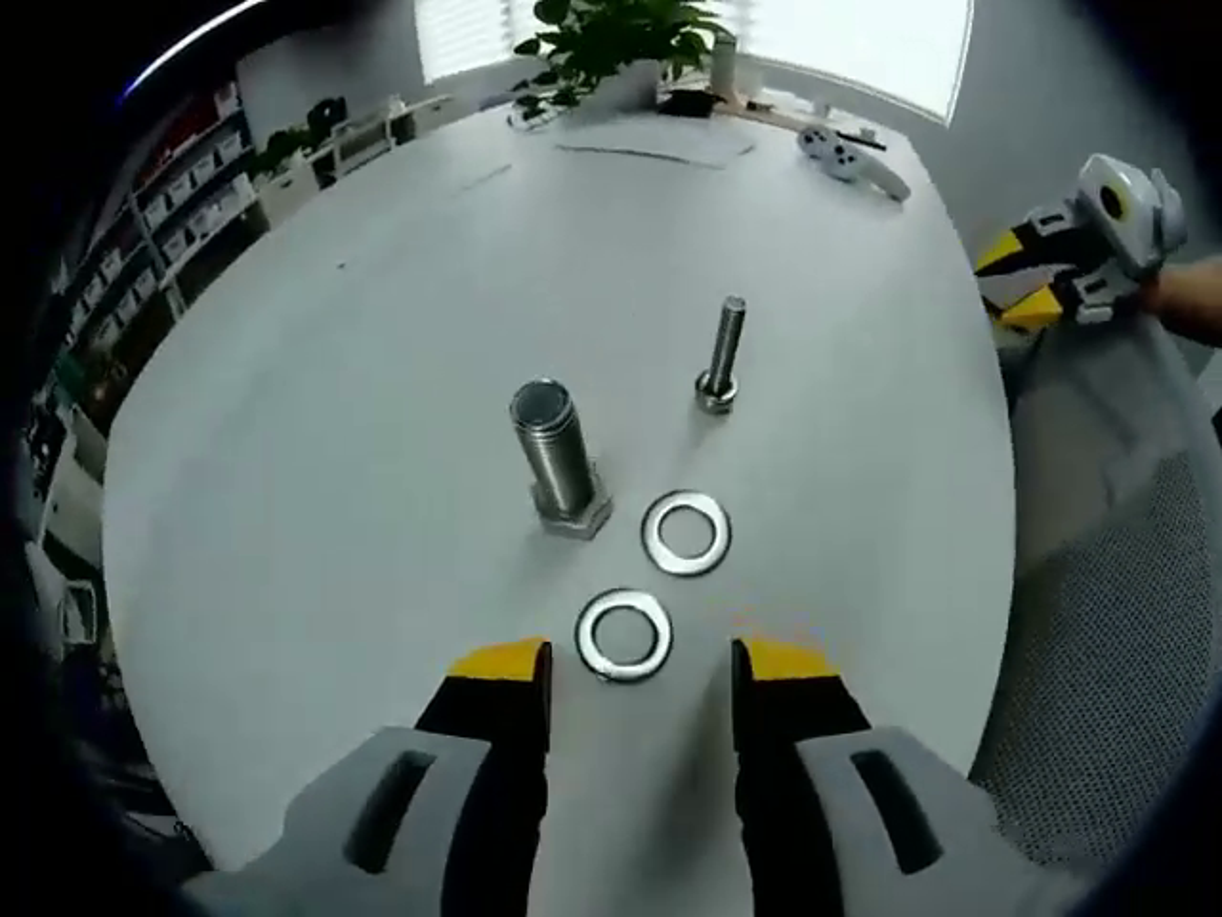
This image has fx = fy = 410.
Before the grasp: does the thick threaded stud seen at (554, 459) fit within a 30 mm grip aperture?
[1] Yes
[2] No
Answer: 1
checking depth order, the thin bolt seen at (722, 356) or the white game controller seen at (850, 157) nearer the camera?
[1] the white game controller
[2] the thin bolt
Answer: 2
